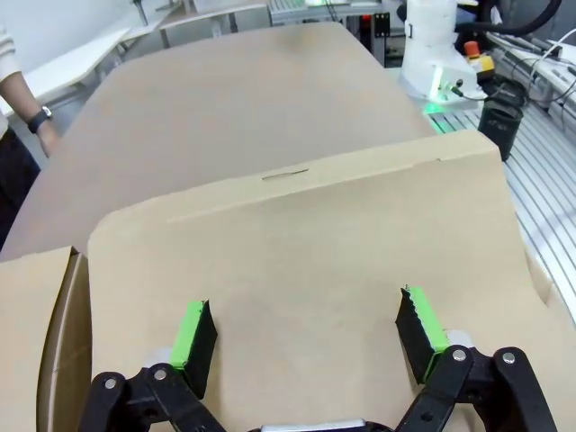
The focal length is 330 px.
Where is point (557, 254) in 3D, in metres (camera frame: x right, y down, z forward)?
(0.419, 0.052, 0.383)

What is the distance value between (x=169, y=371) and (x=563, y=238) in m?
0.577

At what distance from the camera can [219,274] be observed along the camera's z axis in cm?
15.3

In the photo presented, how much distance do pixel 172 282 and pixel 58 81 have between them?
3.316 ft

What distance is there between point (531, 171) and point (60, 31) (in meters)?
2.677

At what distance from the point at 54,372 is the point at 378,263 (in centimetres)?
18.3

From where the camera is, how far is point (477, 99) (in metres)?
0.633

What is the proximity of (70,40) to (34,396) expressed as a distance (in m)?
2.623

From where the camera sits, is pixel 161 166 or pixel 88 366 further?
pixel 161 166

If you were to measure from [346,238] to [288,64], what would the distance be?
482mm

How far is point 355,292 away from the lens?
144 millimetres

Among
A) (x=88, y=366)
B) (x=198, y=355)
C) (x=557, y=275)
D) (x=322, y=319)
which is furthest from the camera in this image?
(x=557, y=275)

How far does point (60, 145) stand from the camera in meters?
0.469

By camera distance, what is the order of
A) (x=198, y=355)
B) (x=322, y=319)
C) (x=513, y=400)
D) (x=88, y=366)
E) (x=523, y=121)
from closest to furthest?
(x=513, y=400), (x=198, y=355), (x=322, y=319), (x=88, y=366), (x=523, y=121)

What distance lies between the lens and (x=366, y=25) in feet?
5.141

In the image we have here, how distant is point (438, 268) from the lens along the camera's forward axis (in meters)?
0.144

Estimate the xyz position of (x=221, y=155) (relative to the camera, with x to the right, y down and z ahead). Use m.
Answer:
(-0.079, -0.078, 0.378)

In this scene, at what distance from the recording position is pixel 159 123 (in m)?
0.453

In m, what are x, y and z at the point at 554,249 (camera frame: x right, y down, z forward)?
(0.417, 0.045, 0.389)

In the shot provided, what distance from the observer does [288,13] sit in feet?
4.439

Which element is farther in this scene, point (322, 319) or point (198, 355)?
point (322, 319)

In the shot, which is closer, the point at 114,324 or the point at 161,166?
the point at 114,324

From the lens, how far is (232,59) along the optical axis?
585 millimetres
